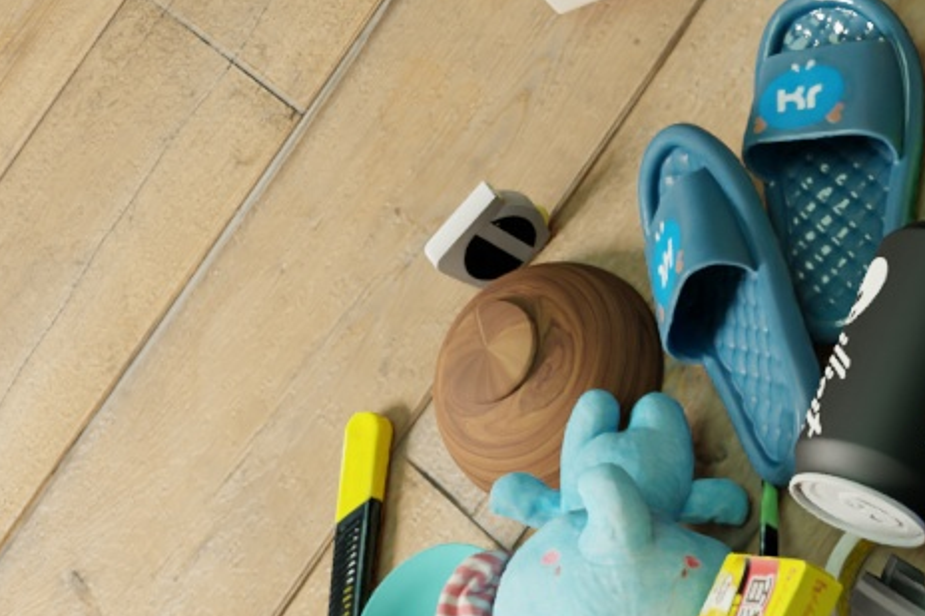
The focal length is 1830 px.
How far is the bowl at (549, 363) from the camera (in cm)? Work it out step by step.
Opposite edges: (433, 375), (662, 375)
True span across the line of sight ≈ 13.0 cm
Span in the image = 662 − 433 = 229 px
Distance from the camera = focal length × true span / span in the image = 1830 × 13.0 / 229 = 103.9 cm
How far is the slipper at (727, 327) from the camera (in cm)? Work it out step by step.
Opposite edges: (668, 125), (785, 485)
True span across the line of sight ≈ 20.2 cm
Span in the image = √((785 − 668)² + (485 − 125)²) = 379 px
Distance from the camera = focal length × true span / span in the image = 1830 × 20.2 / 379 = 97.5 cm
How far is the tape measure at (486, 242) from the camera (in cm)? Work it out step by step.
Opposite edges: (524, 195), (450, 278)
True span across the line of sight ≈ 6.6 cm
Span in the image = √((524 − 450)² + (278 − 195)²) = 111 px
Distance from the camera = focal length × true span / span in the image = 1830 × 6.6 / 111 = 108.8 cm
